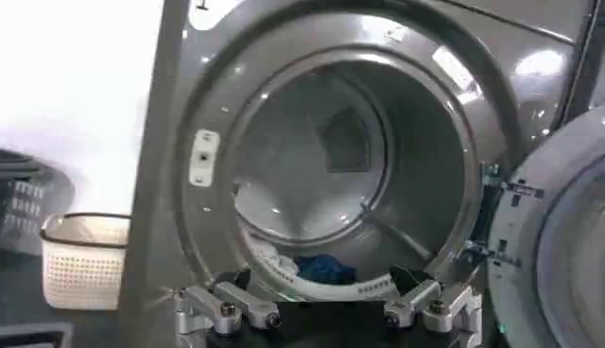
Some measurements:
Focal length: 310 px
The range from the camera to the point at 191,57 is 191mm.
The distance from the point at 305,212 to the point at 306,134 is 62mm.
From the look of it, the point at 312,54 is 206mm from the camera.
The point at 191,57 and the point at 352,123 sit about 125mm from each other.
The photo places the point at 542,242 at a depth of 198mm.
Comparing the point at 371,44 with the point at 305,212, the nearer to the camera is the point at 371,44.
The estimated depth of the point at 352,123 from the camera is 247mm.
